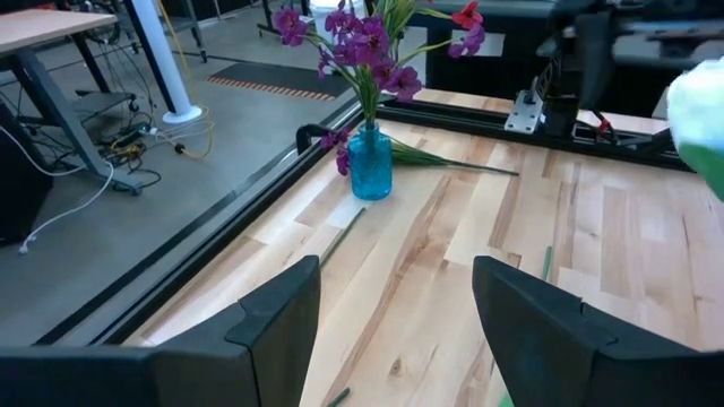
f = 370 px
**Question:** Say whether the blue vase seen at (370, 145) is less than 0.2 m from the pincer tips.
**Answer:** No.

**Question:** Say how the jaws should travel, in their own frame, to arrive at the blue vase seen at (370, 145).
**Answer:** 0.004 m left / 0.039 m down / 0.419 m forward.

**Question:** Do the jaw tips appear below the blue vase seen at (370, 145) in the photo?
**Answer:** Yes.

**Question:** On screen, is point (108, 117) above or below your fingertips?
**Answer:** Above.

